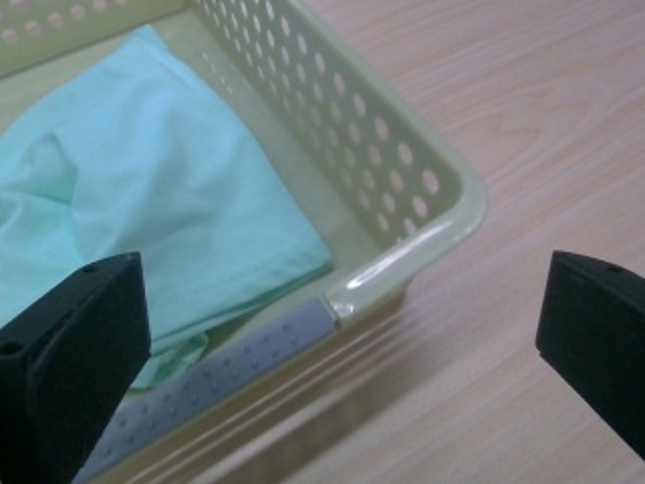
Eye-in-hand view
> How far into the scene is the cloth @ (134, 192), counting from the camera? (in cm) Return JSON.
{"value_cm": 18.5}
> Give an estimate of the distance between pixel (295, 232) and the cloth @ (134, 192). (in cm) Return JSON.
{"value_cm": 7.6}
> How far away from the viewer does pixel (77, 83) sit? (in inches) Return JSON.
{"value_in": 9.4}
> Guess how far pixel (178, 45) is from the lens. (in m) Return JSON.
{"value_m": 0.295}
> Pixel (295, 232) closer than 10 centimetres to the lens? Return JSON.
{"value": false}
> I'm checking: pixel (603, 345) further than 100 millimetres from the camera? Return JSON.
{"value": false}
